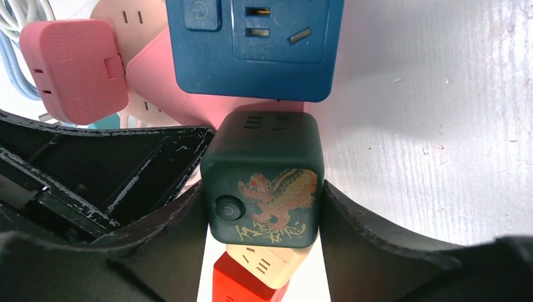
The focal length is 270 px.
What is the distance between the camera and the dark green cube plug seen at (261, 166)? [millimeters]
approx. 116 millimeters
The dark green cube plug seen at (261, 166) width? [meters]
approx. 0.053 meters
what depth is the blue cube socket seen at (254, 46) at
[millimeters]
approx. 118 millimeters
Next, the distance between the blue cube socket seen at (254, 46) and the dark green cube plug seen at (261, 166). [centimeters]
approx. 5.2 centimeters
